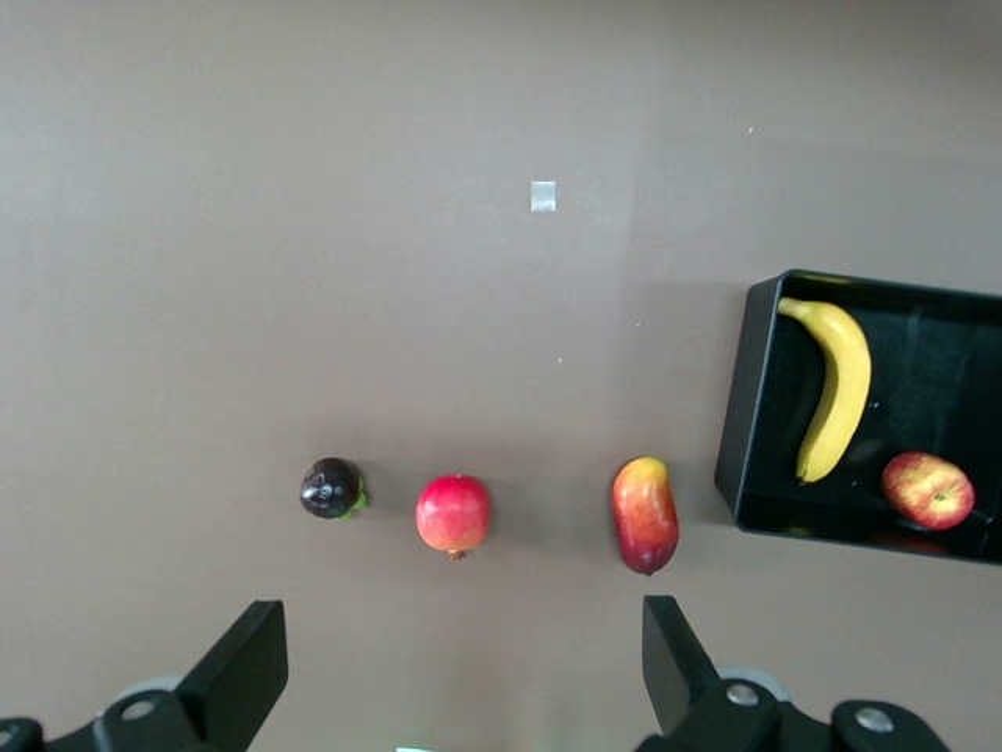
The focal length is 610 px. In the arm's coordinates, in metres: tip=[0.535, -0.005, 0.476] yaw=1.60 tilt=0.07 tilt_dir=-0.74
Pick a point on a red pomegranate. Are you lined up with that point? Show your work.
Red pomegranate: at (453, 514)
Spot straight below the gripper: (519, 377)
Offset right in the image ≈ -0.067 m
Offset up in the image ≈ -0.128 m
Image right, in the arm's axes = (cos(yaw), sin(yaw)) = (cos(1.60), sin(1.60)) = (-0.029, 1.000)
Image up, in the arm's axes = (-sin(yaw), cos(yaw)) = (-1.000, -0.029)
Move = offset right × image right + offset up × image up = -0.067 × (-0.029, 1.000) + (-0.128) × (-1.000, -0.029) = (0.130, -0.063) m
Target = tip + move = (0.535, -0.005) + (0.130, -0.063) = (0.665, -0.068) m
Distance to move = √(0.130² + (-0.063)²) = 0.144 m
Lined up (within 0.02 m)? 0.144 ≥ 0.02, so no
